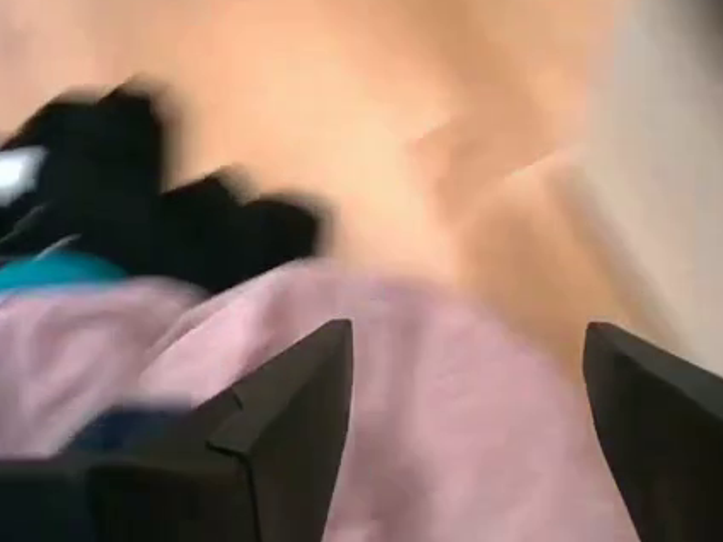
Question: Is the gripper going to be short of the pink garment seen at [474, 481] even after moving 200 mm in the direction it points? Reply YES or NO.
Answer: NO

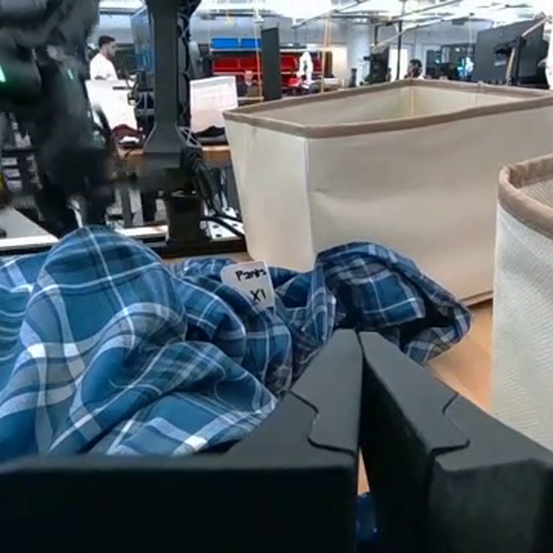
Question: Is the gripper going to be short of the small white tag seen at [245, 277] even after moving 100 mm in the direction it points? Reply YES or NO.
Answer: YES

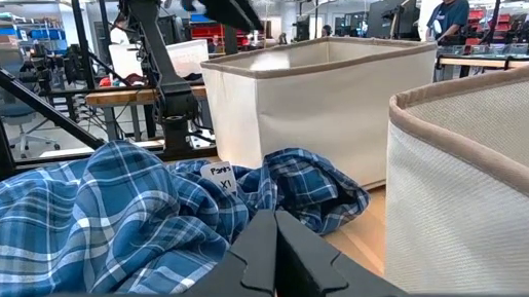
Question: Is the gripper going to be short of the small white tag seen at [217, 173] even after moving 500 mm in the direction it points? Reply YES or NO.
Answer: NO

